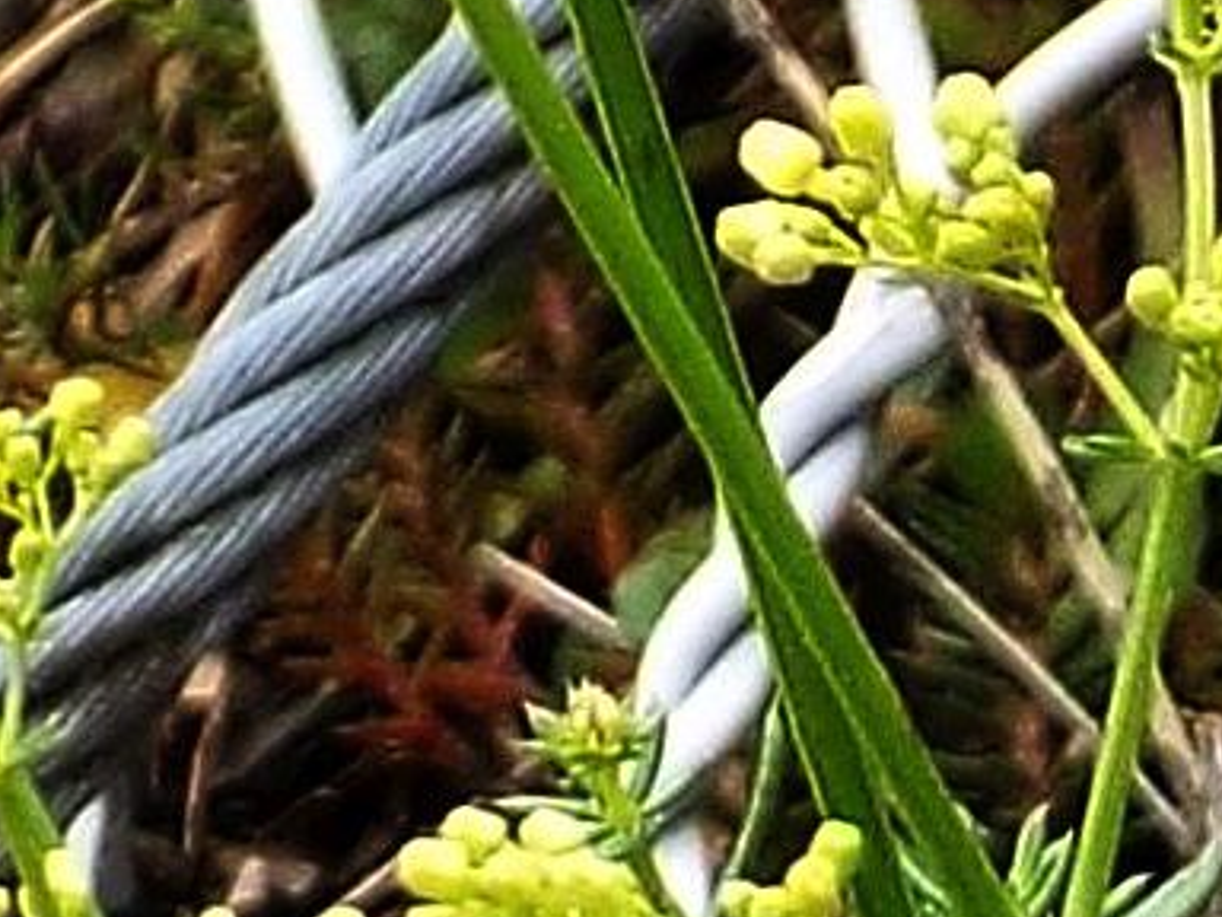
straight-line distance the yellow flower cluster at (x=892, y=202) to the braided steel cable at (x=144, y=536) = 7.6cm
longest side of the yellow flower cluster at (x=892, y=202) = 1.5cm
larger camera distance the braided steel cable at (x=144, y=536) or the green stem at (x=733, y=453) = The braided steel cable
